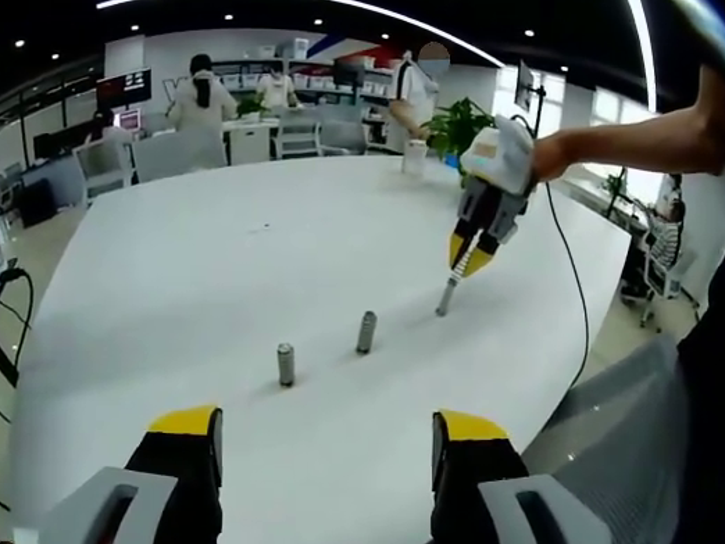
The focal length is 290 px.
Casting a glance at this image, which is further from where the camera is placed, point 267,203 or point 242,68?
point 242,68

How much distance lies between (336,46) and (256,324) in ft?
20.778

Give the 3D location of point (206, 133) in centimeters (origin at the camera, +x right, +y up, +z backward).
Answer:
(-70.6, 65.2, -111.2)

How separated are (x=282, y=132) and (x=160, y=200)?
94.92 inches

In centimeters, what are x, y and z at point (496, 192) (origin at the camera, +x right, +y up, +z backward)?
(17.1, 10.0, -33.4)

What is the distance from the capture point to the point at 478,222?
1.175 ft

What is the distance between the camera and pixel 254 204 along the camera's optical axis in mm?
684

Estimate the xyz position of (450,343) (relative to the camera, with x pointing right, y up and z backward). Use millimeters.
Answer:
(117, -92, -366)

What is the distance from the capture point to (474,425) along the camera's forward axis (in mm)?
90

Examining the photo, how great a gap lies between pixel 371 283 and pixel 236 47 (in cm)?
586.3

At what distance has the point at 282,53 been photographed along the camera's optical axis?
4.343 m

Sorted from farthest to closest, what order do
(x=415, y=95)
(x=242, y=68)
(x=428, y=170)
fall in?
(x=242, y=68)
(x=415, y=95)
(x=428, y=170)

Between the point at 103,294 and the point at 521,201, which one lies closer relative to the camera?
the point at 521,201

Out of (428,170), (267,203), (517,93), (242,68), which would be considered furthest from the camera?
(242,68)

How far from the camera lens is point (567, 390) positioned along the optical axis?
0.306 m

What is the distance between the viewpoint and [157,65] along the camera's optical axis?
11.031ft

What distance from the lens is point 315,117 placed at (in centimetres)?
281.2

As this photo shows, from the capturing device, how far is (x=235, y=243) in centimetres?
51.6

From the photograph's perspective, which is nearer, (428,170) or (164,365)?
(164,365)

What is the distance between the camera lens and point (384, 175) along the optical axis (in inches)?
41.81

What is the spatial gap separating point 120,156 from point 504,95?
6.221 meters

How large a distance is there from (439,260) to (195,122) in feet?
7.942

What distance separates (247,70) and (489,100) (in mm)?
4711
